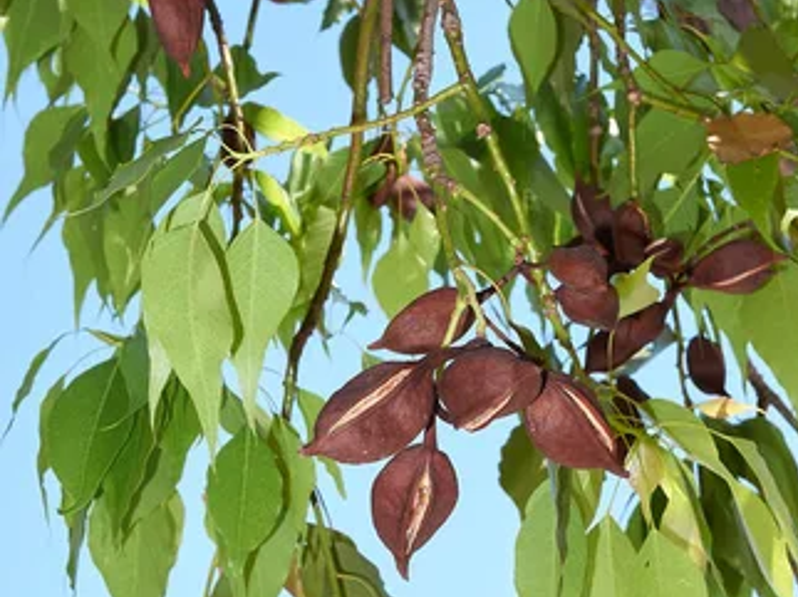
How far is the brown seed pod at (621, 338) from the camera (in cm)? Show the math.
Endpoints: (585, 364), (667, 315)
Real size ~ 3.8 cm
Size in the image = sqrt((667 - 585)**2 + (364 - 315)**2) = 96 px
Focal length ~ 1740 px
Depth = focal length * real size / size in the image = 1740 * 3.8 / 96 = 68.9 cm
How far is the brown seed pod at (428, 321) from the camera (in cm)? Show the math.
Endpoints: (372, 350), (459, 299)
Real size ~ 3.1 cm
Size in the image = sqrt((459 - 372)**2 + (350 - 299)**2) = 101 px
Depth = focal length * real size / size in the image = 1740 * 3.1 / 101 = 53.4 cm
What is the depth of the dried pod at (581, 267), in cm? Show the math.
Endpoints: (547, 266), (607, 266)
Real size ~ 2.0 cm
Size in the image = 607 - 547 = 60 px
Depth = focal length * real size / size in the image = 1740 * 2.0 / 60 = 58.0 cm
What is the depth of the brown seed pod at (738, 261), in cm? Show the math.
Endpoints: (688, 285), (765, 241)
Real size ~ 3.5 cm
Size in the image = sqrt((765 - 688)**2 + (285 - 241)**2) = 89 px
Depth = focal length * real size / size in the image = 1740 * 3.5 / 89 = 68.4 cm
